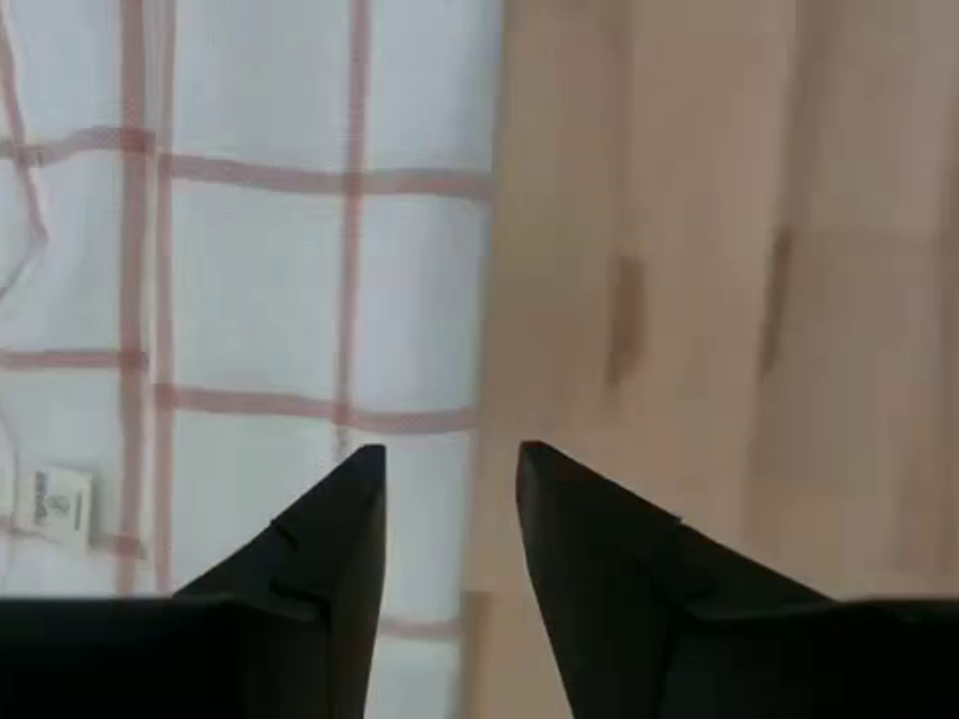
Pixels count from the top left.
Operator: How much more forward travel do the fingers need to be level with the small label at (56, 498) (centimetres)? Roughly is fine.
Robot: The small label at (56, 498) is 9cm ahead.
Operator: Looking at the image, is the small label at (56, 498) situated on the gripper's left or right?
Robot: From what I can see, left.
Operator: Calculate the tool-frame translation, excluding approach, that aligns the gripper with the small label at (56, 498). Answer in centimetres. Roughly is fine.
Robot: It's 13cm left and 6cm down in the gripper's frame.
